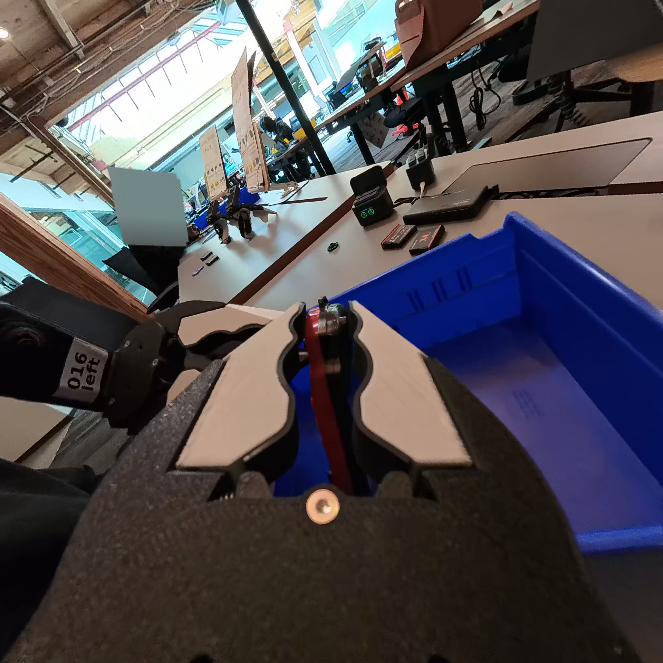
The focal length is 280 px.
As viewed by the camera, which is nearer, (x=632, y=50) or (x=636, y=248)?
(x=632, y=50)

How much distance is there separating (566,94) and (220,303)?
6.285 feet

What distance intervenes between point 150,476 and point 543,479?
3.39 inches

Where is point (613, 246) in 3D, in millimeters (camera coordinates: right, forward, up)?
(274, 271, 83)

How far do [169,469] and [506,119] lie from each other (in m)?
3.34

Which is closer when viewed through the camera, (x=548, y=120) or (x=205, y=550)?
(x=205, y=550)

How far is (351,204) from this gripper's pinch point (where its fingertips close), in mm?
704

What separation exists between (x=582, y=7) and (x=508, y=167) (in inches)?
10.21

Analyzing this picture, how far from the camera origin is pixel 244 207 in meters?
1.07

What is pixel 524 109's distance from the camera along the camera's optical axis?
234.4cm

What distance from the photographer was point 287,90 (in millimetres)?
1316

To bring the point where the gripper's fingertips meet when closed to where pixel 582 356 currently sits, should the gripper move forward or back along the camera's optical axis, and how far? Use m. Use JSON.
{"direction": "forward", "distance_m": 0.039}

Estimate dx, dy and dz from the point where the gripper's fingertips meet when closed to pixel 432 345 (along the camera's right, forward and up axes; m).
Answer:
(0.111, 0.152, -0.029)

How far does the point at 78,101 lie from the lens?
14.167 feet

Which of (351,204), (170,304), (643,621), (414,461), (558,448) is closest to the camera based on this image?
(414,461)

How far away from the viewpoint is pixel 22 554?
182mm

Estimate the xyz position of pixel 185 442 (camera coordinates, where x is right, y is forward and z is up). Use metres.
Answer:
(-0.035, 0.068, -0.027)

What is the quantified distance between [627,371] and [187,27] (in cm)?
718.1

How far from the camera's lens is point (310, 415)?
12.92 inches

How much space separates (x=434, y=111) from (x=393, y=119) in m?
0.64

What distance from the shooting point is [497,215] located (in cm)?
40.1

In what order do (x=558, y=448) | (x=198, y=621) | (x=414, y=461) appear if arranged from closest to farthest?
(x=198, y=621) → (x=414, y=461) → (x=558, y=448)

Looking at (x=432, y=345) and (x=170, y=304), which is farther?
(x=170, y=304)

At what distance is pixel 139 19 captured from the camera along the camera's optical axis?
4.21m

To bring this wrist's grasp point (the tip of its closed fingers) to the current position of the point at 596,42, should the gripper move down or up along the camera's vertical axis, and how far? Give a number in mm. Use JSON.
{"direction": "up", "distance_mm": 221}

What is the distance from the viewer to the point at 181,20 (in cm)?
443.8

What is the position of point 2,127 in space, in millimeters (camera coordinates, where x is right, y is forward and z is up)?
(-4712, 3989, 2929)
